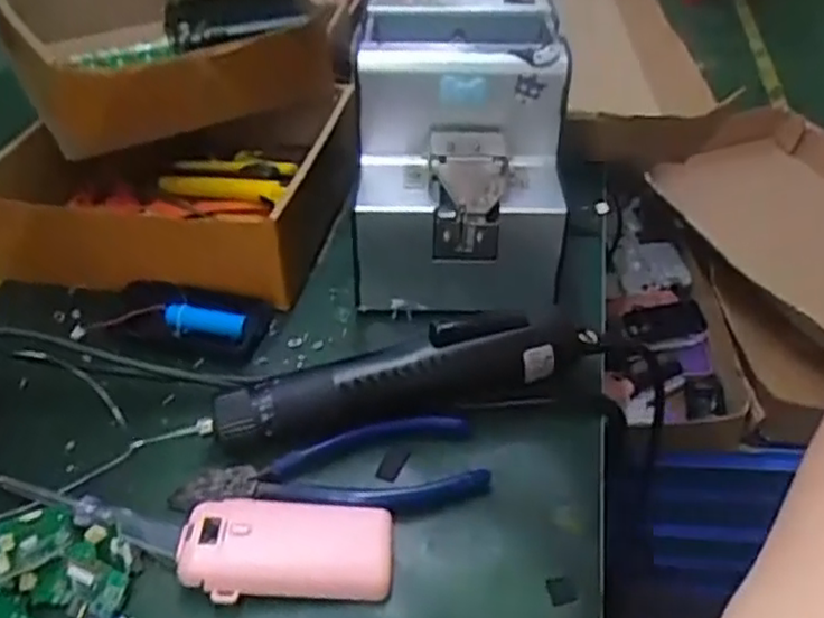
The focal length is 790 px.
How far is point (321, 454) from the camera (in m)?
0.391
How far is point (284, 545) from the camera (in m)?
0.352
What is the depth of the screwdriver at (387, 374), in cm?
42.3
